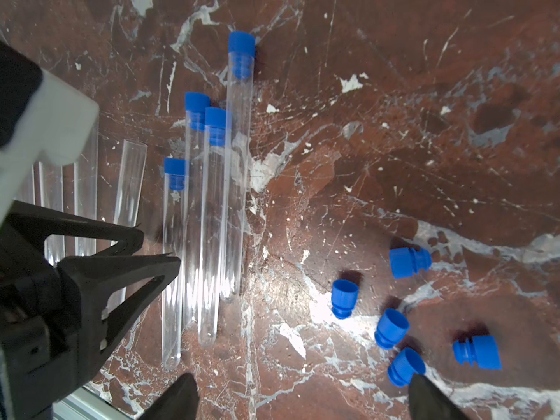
Lining up the fingers on the test tube at (240,39) means moving them 0.036 m to the left and 0.114 m up.
Only counting the approach direction, the blue stopper at (344,294) is forward of the fingertip plane by 0.062 m.
The left/right displacement of the bright-blue plastic stopper at (476,351) relative to the tool tip is 0.092 m to the right.
Along where the gripper points, the separation between its tips and the bright-blue plastic stopper at (476,351) is 0.037 m.
Seen from the wrist camera, the blue stopper at (344,294) is offset from the fingertips by 0.025 m to the right.
